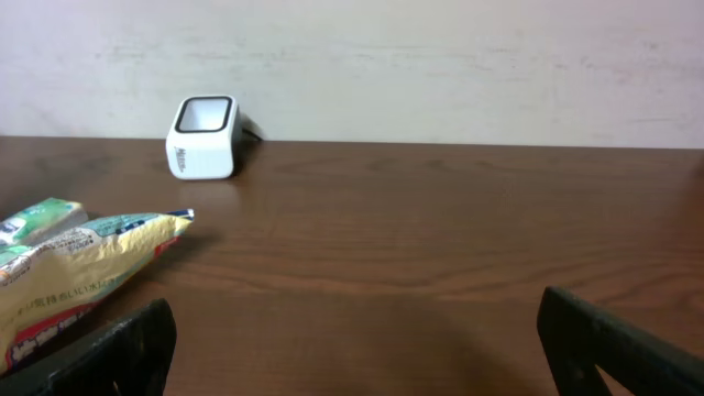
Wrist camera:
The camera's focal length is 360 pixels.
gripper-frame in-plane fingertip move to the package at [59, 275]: 204 mm left / 83 mm down.
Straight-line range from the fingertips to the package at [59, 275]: 256 mm.
